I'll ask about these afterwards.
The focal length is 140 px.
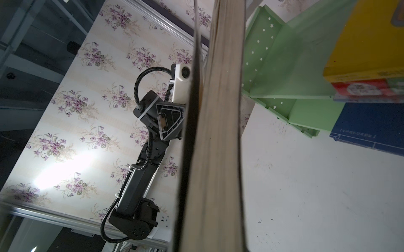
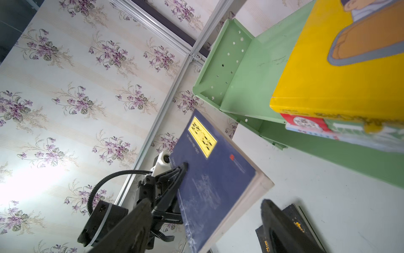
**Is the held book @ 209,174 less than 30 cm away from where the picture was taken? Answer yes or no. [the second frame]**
Yes

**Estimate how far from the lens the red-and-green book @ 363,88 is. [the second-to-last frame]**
12.9 cm

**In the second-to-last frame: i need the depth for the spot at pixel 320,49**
22.7 cm

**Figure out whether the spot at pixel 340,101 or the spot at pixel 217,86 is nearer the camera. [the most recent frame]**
The spot at pixel 340,101

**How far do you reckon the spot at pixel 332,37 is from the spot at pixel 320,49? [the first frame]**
1.8 cm

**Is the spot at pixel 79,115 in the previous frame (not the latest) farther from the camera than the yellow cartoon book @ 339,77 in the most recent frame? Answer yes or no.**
Yes

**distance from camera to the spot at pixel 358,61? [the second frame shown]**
8.6 cm

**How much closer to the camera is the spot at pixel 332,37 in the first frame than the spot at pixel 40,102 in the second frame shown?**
32.6 cm

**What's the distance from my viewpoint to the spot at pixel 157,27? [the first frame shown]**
76.3 cm

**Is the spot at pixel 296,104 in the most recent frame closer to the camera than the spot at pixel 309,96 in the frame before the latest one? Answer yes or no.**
Yes

